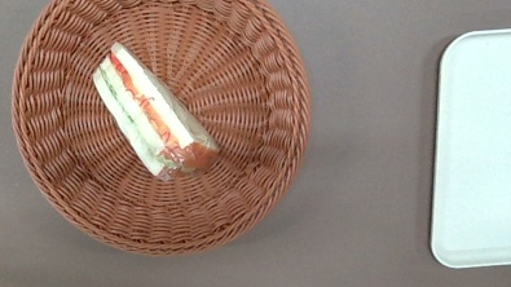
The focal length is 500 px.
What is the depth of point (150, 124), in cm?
44.0
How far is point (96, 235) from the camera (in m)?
0.53
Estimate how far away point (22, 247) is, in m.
0.59
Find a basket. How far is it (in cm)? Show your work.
Location: (207, 35)
Edge pixels: (13, 105), (309, 105)
Size in the image = 309 − 13 = 296 px
Real size ≈ 28.9 cm
Depth = focal length × real size ÷ size in the image = 500 × 28.9 ÷ 296 = 48.8 cm
